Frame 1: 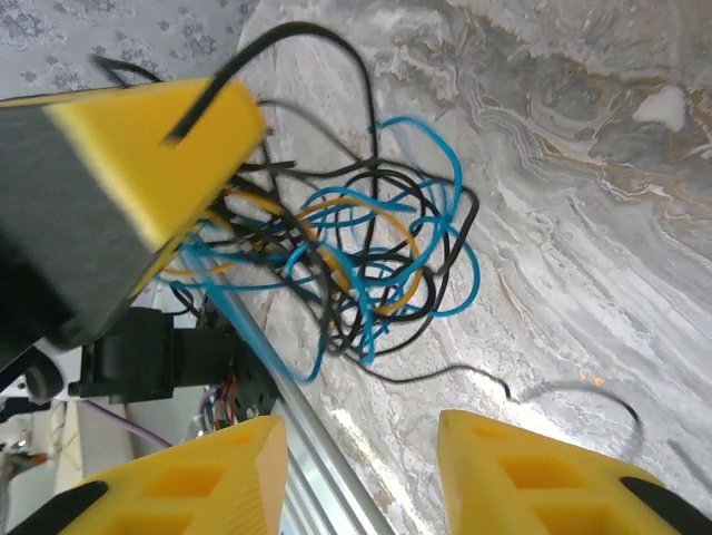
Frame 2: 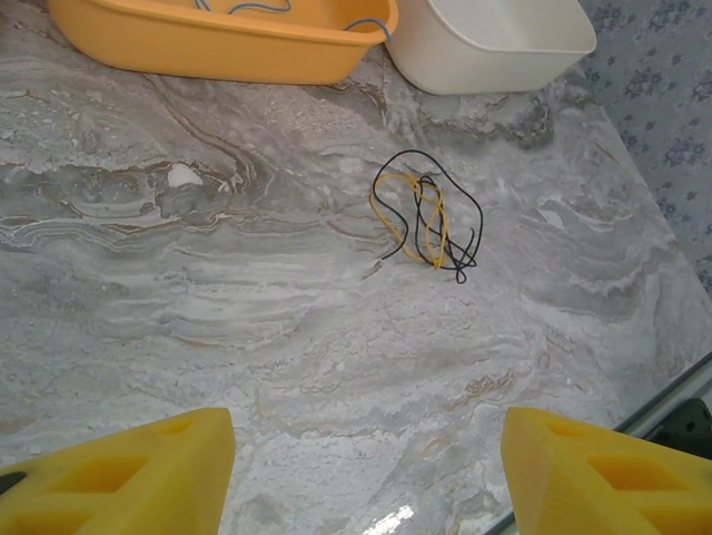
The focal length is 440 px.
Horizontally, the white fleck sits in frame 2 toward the left.
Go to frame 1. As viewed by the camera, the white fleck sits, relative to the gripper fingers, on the right.
